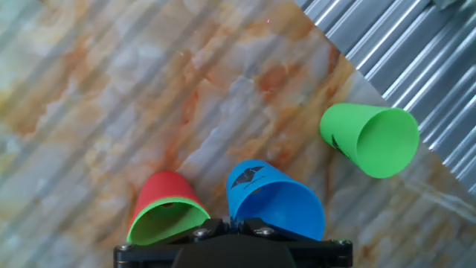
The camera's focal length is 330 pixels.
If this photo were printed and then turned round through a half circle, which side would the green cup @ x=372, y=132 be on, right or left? left
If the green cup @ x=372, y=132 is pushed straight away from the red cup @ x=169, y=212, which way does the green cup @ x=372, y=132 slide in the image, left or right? right
